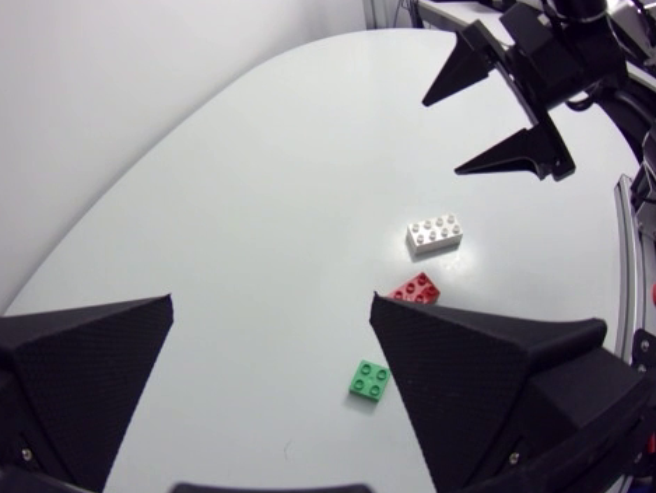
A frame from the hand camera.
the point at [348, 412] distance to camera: 279 mm
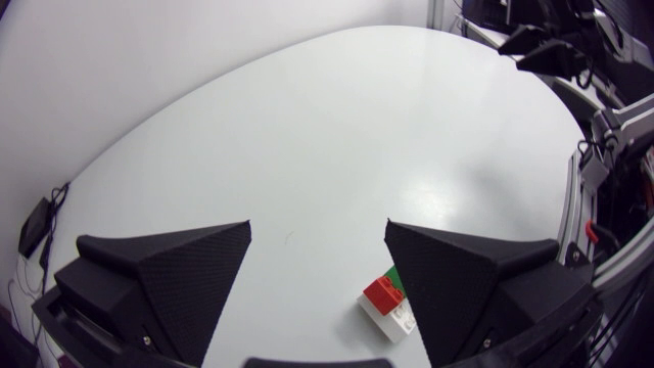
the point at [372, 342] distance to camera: 185 mm
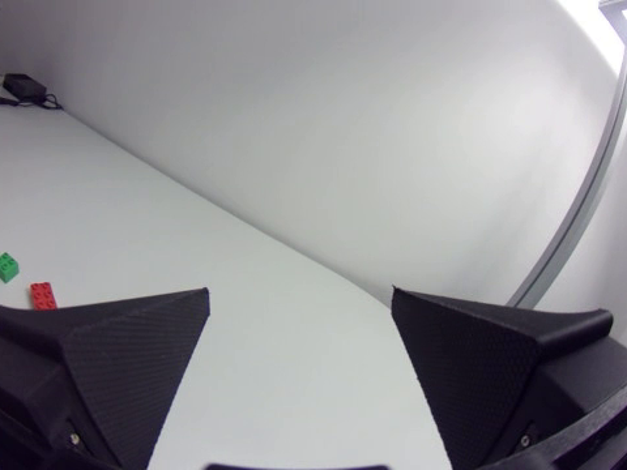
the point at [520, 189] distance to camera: 727 mm
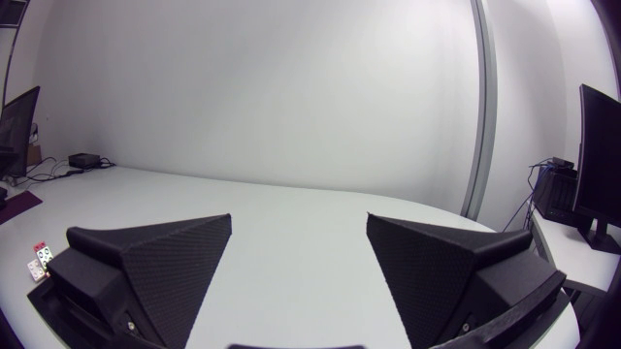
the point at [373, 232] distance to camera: 103 mm
